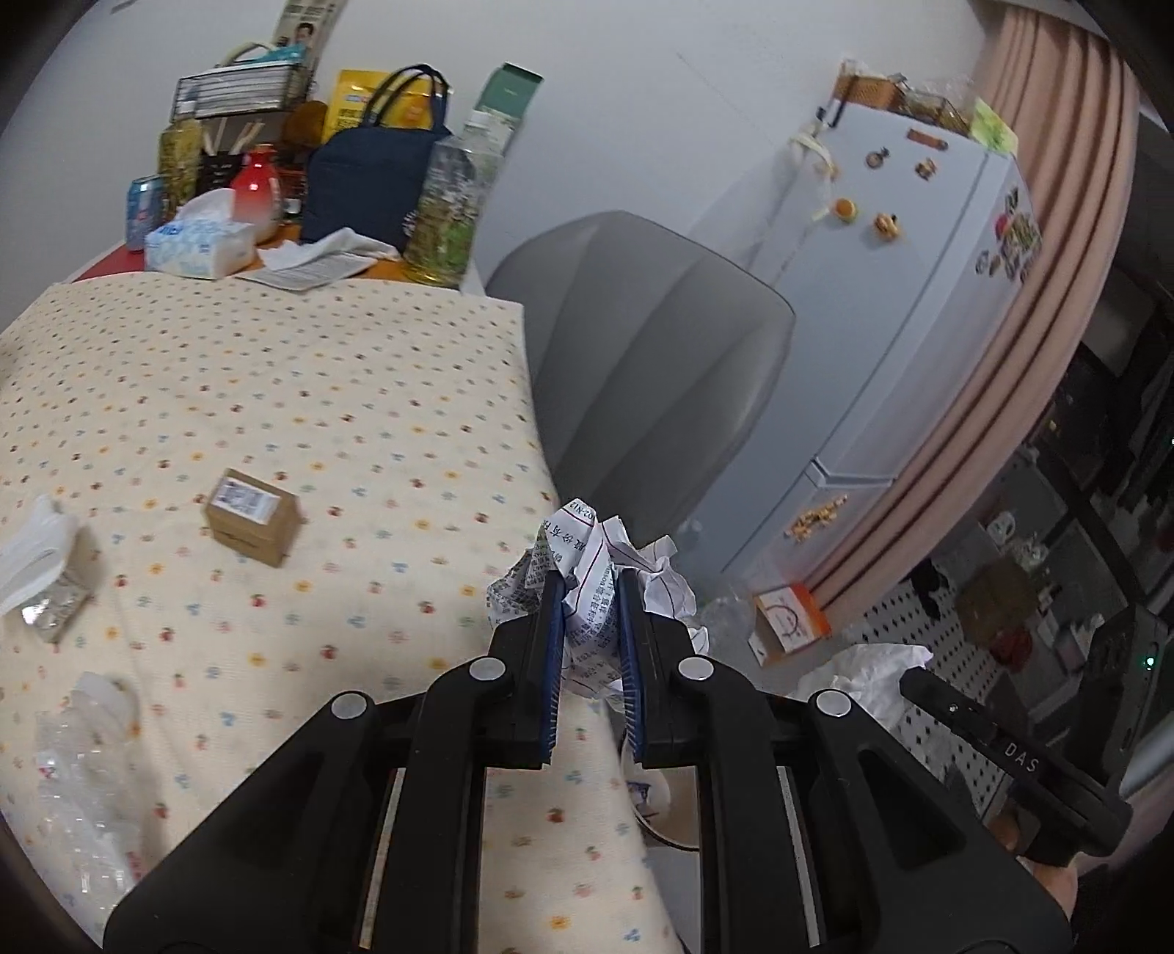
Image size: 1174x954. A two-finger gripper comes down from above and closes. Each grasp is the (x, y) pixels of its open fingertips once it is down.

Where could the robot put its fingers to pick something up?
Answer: [[197, 516], [307, 561]]

